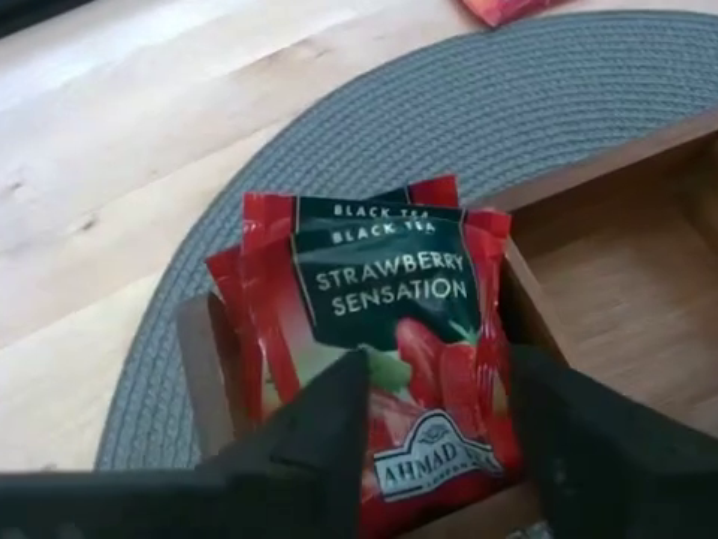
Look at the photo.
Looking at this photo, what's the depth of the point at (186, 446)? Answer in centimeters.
about 16.7 centimeters
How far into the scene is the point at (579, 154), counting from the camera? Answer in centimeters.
about 19.5 centimeters
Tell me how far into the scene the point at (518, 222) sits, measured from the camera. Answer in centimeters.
about 13.8 centimeters
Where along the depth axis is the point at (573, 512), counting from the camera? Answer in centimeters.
about 7.2 centimeters
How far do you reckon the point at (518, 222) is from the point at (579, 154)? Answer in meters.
about 0.080 meters
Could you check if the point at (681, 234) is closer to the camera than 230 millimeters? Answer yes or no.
yes
